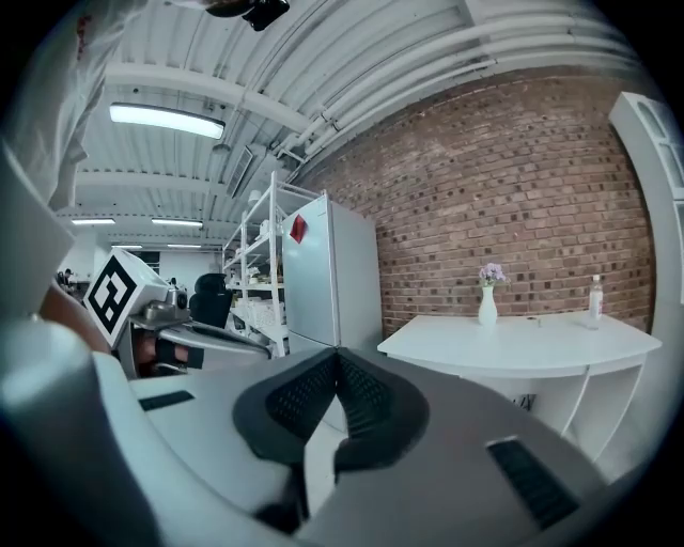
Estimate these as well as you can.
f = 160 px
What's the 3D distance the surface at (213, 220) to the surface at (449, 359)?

Around 542cm.

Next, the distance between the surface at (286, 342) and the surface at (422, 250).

128cm or so.

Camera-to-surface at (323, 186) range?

I'd estimate 180cm.

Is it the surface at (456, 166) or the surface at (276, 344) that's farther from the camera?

It's the surface at (276, 344).

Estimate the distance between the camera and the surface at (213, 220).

Around 380cm.

